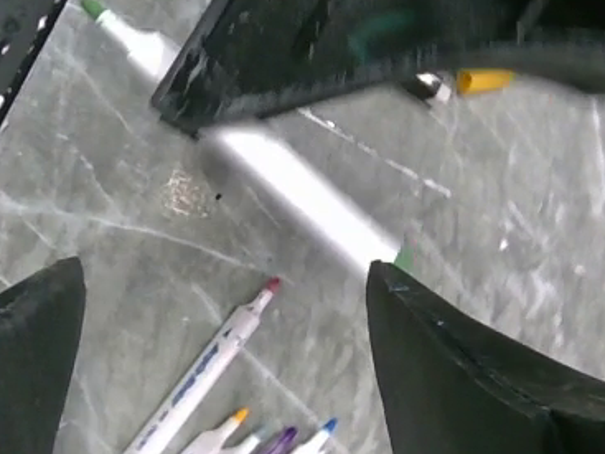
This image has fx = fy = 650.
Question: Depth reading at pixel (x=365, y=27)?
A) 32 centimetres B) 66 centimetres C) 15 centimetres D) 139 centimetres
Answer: C

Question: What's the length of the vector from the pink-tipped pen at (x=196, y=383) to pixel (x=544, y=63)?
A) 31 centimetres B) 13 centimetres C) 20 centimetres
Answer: C

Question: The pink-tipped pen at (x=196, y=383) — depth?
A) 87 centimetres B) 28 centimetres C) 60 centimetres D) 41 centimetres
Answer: B

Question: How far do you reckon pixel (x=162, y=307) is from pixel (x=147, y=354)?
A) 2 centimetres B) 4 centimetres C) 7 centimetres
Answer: A

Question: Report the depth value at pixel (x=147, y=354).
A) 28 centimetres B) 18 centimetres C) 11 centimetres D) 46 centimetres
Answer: A

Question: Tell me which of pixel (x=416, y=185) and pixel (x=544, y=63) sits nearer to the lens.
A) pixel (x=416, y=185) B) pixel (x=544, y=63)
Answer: B

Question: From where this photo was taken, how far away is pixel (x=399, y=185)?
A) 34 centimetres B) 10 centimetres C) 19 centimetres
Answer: A

